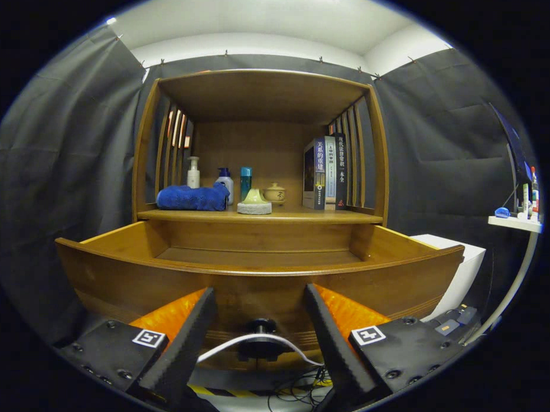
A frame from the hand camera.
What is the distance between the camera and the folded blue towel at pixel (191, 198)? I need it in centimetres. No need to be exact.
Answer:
Somewhere near 42 cm.
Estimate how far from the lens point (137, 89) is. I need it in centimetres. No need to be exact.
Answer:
Looks like 93 cm.
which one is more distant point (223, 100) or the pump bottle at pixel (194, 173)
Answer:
The pump bottle at pixel (194, 173) is the farther one.
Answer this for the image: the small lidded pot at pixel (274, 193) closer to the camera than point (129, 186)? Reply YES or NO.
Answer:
YES
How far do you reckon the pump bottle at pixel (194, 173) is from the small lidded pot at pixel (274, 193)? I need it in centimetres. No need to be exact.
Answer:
That's roughly 29 cm.
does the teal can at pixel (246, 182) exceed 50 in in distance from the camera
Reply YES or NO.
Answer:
NO
